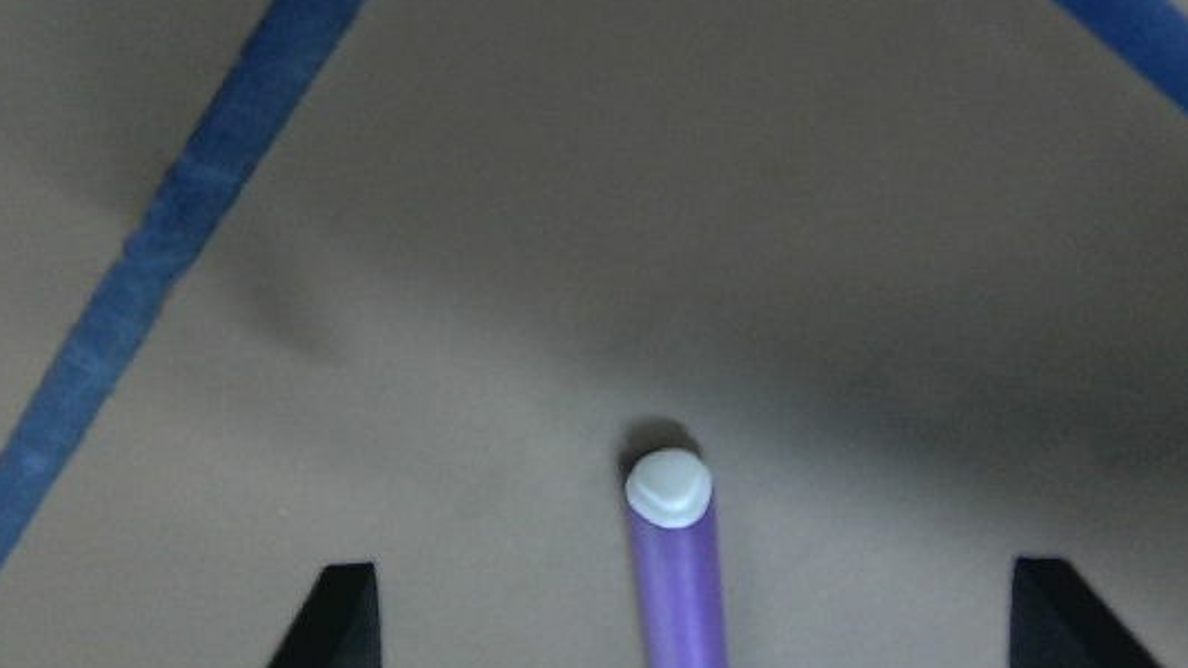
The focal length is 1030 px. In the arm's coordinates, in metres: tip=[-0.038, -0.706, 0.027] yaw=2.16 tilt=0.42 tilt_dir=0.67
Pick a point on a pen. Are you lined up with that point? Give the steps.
Pen: pixel (675, 611)
Going straight down, the gripper lands at: (686, 479)
Error right in the picture: about -0.001 m
Error up in the picture: about -0.034 m
Picture right, in the arm's axes = (cos(yaw), sin(yaw)) = (cos(2.16), sin(2.16)) = (-0.556, 0.831)
Picture up, in the arm's axes = (-sin(yaw), cos(yaw)) = (-0.831, -0.556)
Move = error right * picture right + error up * picture up = -0.001 * (-0.556, 0.831) + (-0.034) * (-0.831, -0.556) = (0.029, 0.018) m
New position = tip + move = (-0.038, -0.706) + (0.029, 0.018) = (-0.009, -0.688) m
Distance to move = sqrt(0.029^2 + 0.018^2) = 0.034 m
Lined up (within 0.02 m)? 0.034 >= 0.02, so no
